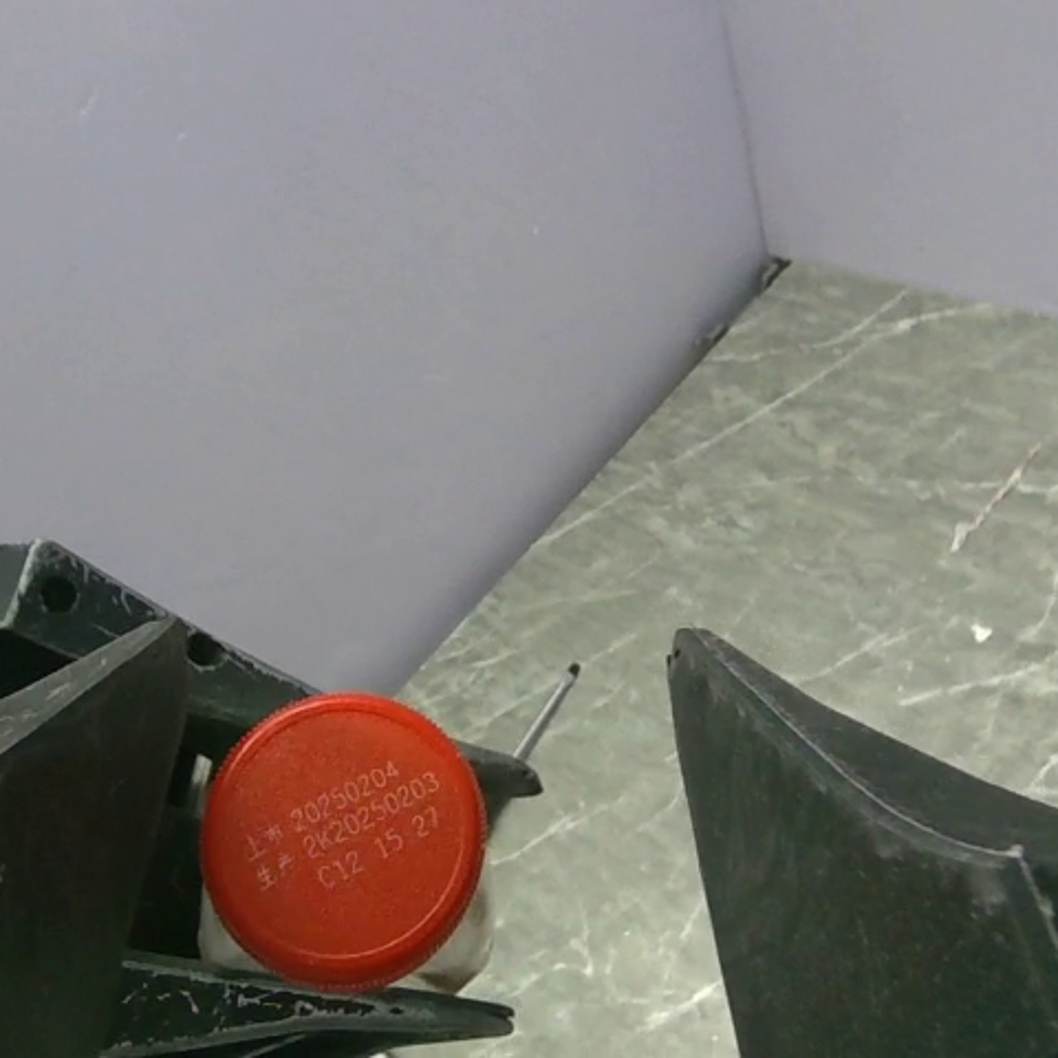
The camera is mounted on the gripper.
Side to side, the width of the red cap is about 39 mm.
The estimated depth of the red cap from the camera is 131 mm.
